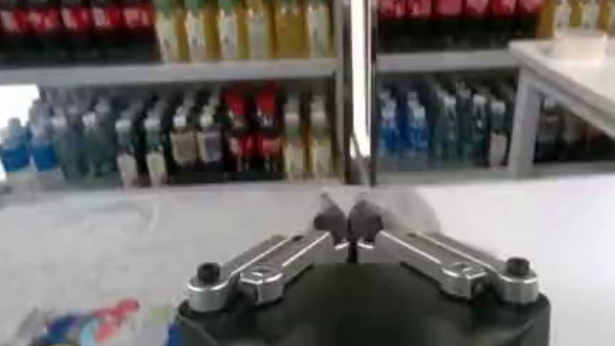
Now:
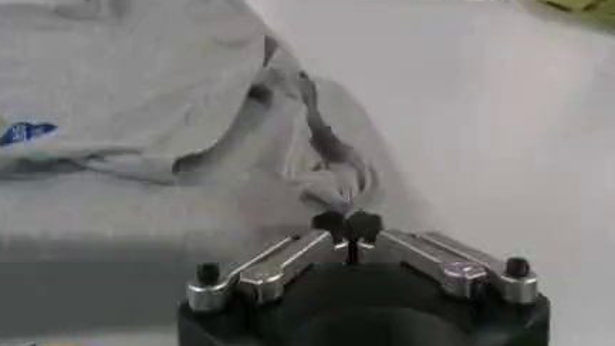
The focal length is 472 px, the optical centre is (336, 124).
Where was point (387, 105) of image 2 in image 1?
out of view
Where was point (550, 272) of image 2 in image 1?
out of view
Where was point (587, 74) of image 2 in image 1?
out of view
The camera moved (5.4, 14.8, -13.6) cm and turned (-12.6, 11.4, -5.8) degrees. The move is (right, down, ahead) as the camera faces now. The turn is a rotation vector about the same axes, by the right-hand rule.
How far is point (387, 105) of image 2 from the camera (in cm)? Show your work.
In image 1: out of view, so can't triangulate
Depth by eye ≈ 39.6 cm
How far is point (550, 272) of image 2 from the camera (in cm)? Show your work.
In image 1: out of view, so can't triangulate
Depth by eye ≈ 27.3 cm
